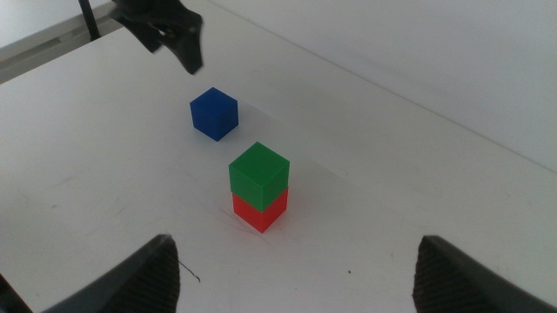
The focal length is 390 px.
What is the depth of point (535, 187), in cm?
58.6
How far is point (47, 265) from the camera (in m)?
0.461
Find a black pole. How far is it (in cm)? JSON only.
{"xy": [96, 37], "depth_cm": 82.5}
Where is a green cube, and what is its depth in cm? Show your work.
Position in the image: (259, 169)
Endpoints: (236, 159), (282, 192)
Size in pixels = √((282 − 236)² + (192 − 159)²) = 57 px
True size ≈ 7.0 cm
Depth = focal length × true size / size in pixels = 390 × 7.0 / 57 = 47.9 cm
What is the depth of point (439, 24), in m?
0.596
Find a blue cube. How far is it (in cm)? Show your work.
Position in the image: (213, 107)
Endpoints: (193, 100), (235, 126)
Size in pixels = √((235 − 193)² + (126 − 100)²) = 49 px
True size ≈ 7.4 cm
Depth = focal length × true size / size in pixels = 390 × 7.4 / 49 = 58.9 cm
